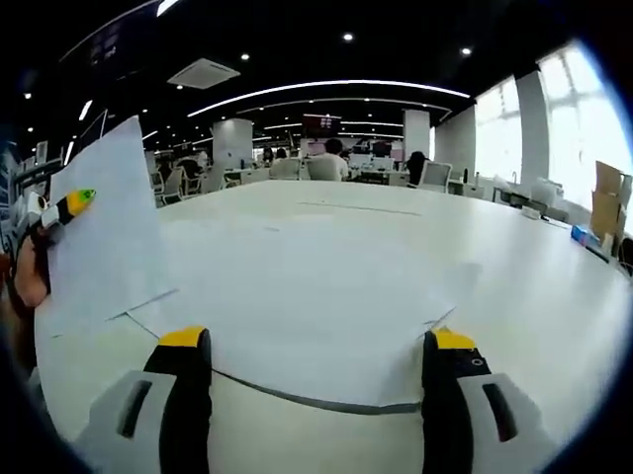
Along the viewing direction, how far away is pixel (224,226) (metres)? About 0.341 metres.
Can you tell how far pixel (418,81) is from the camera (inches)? Depth: 109.3 inches.
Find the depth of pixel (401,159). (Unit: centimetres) 516.3 centimetres, roughly.
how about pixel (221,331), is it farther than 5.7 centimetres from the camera yes
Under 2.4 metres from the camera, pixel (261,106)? no
